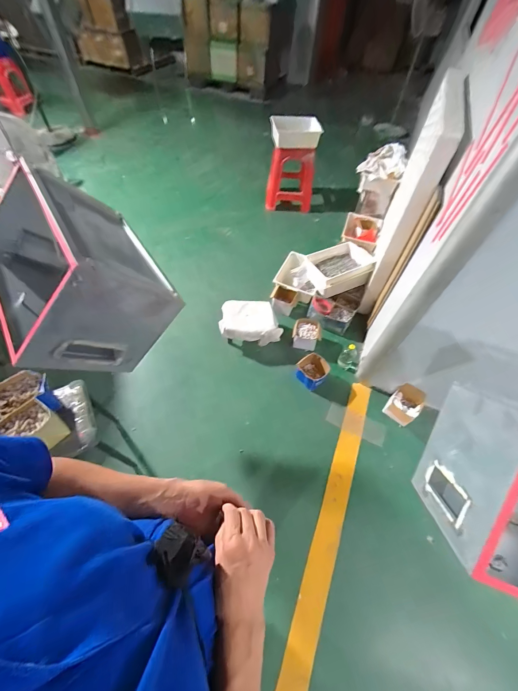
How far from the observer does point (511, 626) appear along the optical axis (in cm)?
110.6

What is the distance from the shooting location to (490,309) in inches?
44.99

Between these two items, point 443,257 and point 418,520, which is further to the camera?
point 418,520

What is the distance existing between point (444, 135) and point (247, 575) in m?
1.51

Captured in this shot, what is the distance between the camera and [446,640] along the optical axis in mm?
1091

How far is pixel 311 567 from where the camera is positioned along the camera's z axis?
3.732 ft

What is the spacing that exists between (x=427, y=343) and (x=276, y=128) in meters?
1.97

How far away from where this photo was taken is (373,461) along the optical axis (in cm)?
141.3

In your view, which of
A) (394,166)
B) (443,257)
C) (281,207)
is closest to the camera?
(443,257)

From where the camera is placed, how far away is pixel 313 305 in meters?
1.76

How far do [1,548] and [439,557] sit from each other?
5.045 feet

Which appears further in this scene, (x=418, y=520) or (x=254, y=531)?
(x=418, y=520)

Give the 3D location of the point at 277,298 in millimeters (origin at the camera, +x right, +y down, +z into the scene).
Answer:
(117, -301, 1824)

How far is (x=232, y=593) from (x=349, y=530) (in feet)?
4.27

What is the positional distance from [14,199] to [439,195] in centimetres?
157.4

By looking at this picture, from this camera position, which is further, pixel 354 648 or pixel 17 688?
pixel 354 648

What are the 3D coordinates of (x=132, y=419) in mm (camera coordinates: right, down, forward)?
(-633, 369, 1429)

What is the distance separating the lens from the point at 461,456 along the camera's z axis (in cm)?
61.7

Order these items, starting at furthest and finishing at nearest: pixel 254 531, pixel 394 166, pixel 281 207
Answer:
pixel 281 207 > pixel 394 166 > pixel 254 531

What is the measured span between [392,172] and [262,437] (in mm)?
2079

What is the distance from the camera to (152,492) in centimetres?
39.8

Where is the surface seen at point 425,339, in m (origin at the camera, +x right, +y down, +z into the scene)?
(0.777, -0.030, 1.331)

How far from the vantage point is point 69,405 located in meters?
0.99
